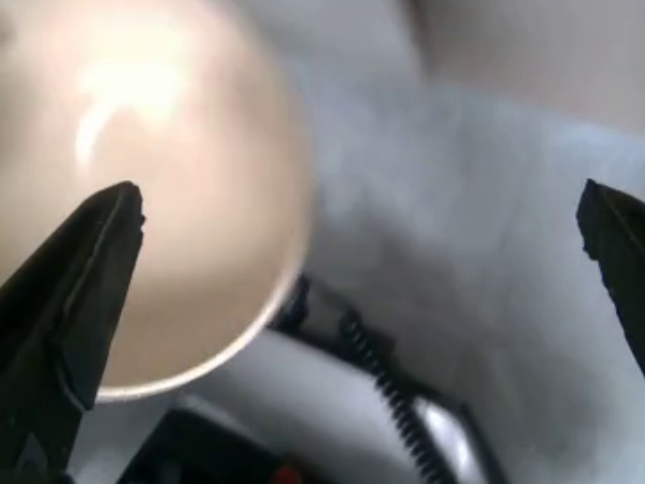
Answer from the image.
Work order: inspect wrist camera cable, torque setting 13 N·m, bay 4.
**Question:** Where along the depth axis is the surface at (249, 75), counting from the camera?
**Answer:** 21.7cm

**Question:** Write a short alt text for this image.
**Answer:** Blurry gripper view of a cream bowl and coiled cord

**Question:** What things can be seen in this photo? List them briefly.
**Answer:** A round cream bowl, a black coiled cord, some dark equipment with a small red spot, a grey surface, and two black gripper fingers.

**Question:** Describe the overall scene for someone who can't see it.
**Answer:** A blurry close-up from between two black gripper fingers shows a shiny, cream-coloured round bowl on the left. A black coiled cord and some dark equipment lie below it, and a mottled grey surface fills much of the right side.

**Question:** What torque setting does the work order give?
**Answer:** 13 N·m

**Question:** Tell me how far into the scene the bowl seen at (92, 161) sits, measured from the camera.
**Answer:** 25.8cm

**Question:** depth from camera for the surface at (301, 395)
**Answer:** 54.2cm

